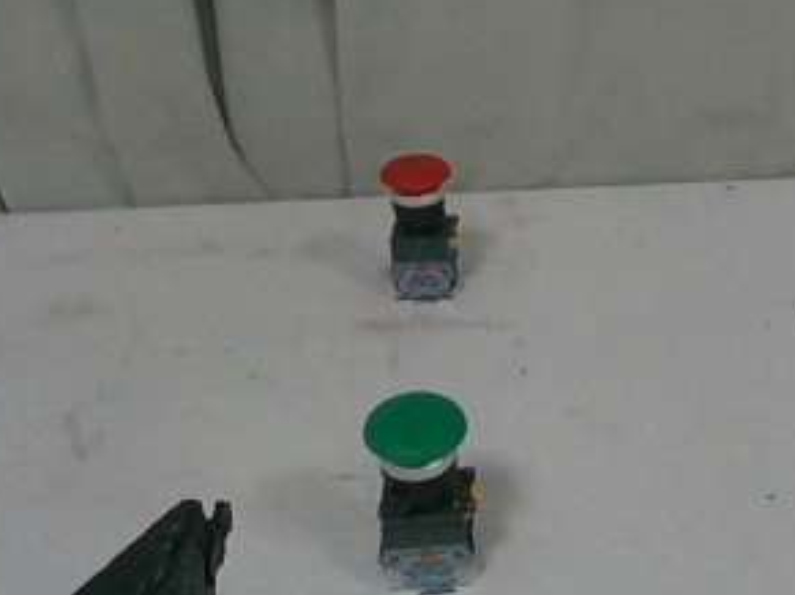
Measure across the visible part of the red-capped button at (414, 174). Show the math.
Physical span ≈ 3.7 cm
Opposite edges: (381, 174), (449, 174)
Span in pixels = 449 - 381 = 68 px
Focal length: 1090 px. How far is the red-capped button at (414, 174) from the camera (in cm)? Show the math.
Distance from the camera = focal length × physical span / span in pixels = 1090 × 3.7 / 68 = 59.3 cm
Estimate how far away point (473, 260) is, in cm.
64.7
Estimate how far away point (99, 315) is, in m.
0.61
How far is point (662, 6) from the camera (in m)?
0.64
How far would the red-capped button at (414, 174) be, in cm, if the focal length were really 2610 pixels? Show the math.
Distance from the camera = focal length × physical span / span in pixels = 2610 × 3.7 / 68 = 142.0 cm
